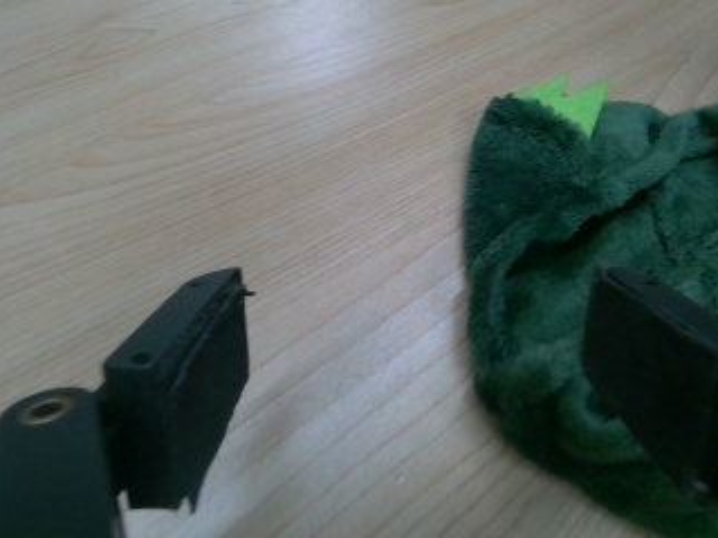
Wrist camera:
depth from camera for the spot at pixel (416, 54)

~21.1 cm.

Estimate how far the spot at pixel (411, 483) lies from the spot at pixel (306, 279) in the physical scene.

~6.8 cm.

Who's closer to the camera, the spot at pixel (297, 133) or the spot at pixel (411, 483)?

The spot at pixel (411, 483).

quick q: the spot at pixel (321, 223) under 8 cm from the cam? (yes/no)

No.

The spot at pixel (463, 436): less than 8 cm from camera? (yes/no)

No.

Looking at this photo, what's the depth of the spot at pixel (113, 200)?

~16.7 cm.

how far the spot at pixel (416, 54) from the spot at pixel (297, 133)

~6.9 cm.

